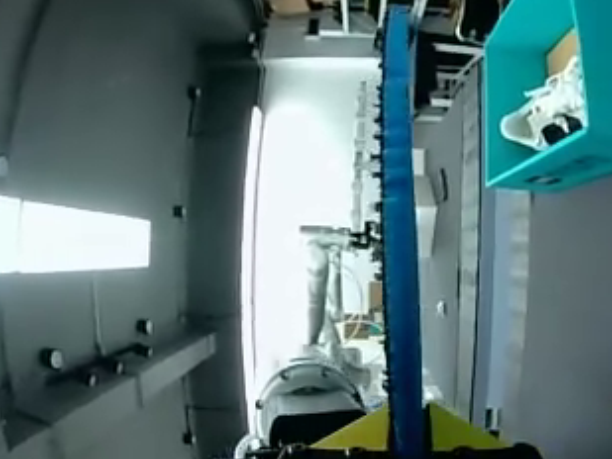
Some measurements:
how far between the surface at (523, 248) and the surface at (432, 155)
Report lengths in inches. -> roughly 52.4 inches
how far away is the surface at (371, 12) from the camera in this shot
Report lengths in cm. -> roughly 452.2 centimetres
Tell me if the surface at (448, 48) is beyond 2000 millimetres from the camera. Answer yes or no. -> yes
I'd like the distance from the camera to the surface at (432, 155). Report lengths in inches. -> roughly 81.7 inches
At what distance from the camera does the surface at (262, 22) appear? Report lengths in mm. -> roughly 5132 millimetres
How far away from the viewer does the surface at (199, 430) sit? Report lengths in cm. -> roughly 505.2 centimetres
